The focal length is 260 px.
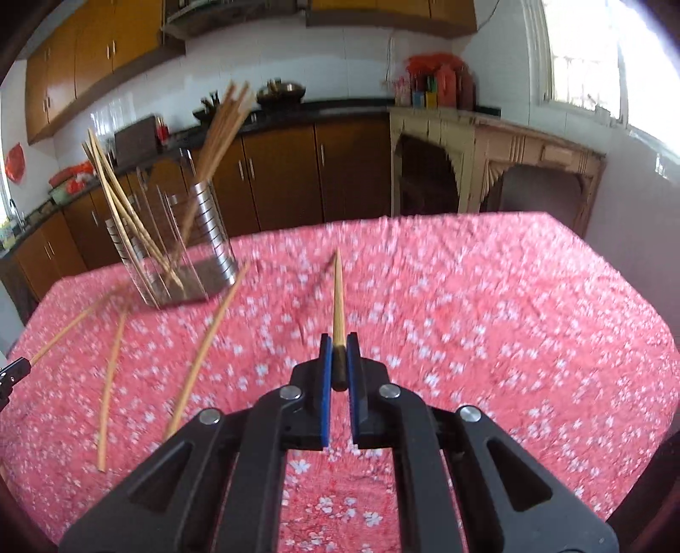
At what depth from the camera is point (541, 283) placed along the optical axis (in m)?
0.27

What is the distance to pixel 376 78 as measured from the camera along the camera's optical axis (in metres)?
1.43

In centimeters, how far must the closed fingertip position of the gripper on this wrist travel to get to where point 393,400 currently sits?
6.2

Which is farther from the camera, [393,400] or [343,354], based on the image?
[343,354]

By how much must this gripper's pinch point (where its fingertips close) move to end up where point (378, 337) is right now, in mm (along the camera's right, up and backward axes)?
(34, -17, -98)

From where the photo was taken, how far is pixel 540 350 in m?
0.19

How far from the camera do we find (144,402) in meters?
0.17

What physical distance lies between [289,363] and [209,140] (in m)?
0.22

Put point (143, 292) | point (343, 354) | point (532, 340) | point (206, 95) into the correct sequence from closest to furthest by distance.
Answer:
point (343, 354) → point (532, 340) → point (143, 292) → point (206, 95)

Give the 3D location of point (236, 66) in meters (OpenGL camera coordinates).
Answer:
(-0.685, 1.409, -1.212)

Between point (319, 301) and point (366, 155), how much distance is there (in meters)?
1.21

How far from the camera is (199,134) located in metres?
1.27

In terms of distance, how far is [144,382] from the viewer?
7.32 inches

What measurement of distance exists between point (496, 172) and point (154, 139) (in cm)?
201.5

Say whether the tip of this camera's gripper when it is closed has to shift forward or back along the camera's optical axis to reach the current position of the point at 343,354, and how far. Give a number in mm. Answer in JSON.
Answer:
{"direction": "back", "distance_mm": 20}

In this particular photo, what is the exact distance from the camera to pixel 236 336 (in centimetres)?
23.6

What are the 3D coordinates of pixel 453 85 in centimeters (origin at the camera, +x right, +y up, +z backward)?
(70.7, 119.3, -118.0)

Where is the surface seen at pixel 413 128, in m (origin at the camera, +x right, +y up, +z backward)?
(0.293, 0.590, -0.886)

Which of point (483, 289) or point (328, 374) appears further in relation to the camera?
point (483, 289)

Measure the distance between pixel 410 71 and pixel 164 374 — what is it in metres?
2.01

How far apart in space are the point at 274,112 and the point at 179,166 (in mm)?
1302

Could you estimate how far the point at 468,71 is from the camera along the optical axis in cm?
123.3

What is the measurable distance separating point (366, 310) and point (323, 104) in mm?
1733

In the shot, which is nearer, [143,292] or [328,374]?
[328,374]

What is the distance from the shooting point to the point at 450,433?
0.198 ft

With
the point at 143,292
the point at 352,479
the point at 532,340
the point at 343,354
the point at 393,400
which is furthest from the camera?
the point at 143,292

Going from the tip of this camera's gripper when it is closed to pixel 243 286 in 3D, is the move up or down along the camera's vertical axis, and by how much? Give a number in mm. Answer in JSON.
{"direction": "up", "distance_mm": 26}
